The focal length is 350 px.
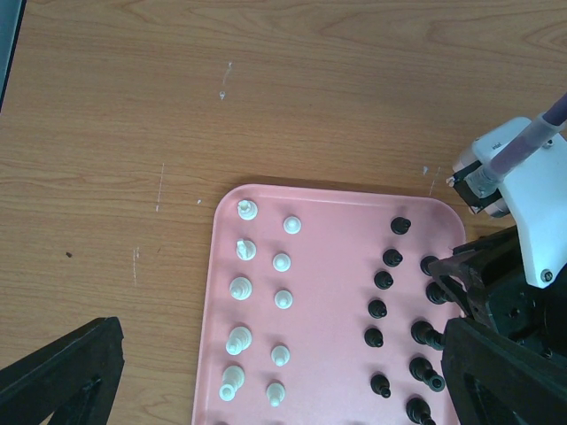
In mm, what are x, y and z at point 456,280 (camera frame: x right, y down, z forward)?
(129, 48, 251)

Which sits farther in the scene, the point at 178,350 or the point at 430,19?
the point at 430,19

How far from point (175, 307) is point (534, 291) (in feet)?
0.872

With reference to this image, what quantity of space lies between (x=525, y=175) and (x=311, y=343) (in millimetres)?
210

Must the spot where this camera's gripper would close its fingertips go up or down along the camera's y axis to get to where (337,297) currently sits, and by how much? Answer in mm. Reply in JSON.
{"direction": "down", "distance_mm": 39}

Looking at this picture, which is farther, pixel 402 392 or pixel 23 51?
pixel 23 51

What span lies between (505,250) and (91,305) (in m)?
0.328

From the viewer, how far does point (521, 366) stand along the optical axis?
0.064 meters

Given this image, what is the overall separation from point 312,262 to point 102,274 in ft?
0.635

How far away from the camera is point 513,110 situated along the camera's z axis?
324 mm

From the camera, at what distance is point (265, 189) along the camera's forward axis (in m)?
0.313

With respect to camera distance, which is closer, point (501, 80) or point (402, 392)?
point (402, 392)

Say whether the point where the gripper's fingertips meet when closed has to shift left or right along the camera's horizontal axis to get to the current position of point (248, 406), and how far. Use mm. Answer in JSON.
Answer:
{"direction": "left", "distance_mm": 28}

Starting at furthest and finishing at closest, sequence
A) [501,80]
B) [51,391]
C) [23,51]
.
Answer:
[23,51], [501,80], [51,391]

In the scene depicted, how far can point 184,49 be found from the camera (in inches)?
13.58

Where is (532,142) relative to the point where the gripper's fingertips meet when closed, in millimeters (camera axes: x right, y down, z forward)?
(105, -65, 48)

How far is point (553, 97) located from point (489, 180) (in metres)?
0.239

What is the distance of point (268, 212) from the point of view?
1.041 ft

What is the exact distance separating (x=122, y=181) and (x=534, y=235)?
0.321 m

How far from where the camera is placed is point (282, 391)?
293 mm

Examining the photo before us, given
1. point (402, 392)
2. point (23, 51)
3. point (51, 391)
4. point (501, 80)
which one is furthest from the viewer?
point (23, 51)

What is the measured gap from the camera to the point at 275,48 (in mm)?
341

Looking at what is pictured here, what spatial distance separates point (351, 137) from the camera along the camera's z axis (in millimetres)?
326

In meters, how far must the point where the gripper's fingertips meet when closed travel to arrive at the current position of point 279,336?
0.219

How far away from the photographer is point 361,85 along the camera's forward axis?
1.091ft

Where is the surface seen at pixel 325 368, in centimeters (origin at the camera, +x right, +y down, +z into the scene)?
(3.9, 13.3, 29.7)

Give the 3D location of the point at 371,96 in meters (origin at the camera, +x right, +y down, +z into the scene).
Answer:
(0.088, -0.113, 0.331)
